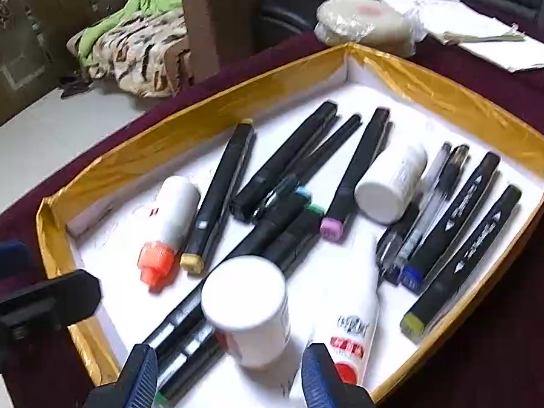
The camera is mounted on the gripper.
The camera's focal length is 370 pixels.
Q1. The wrapped round disc doesn't move. Which way, right or left, does the orange-capped white bottle at (171, 213) need to travel in the image to reach it?
A1. right

Q2. From what you can see, is the white-capped jar too wide to fit between fingers opened to 1.5 cm? Return a boolean.
A2. True

Q3. Given a maximum jaw aperture of 4 cm, is the orange-capped white bottle at (171, 213) too wide to be grasped between the jaws? Return a boolean.
A3. False

Q4. Imagine the robot picked up the white-capped jar and placed it at the orange-capped white bottle at (171, 213). Would it have moved the object closer to the camera or farther from the camera?
A4. farther

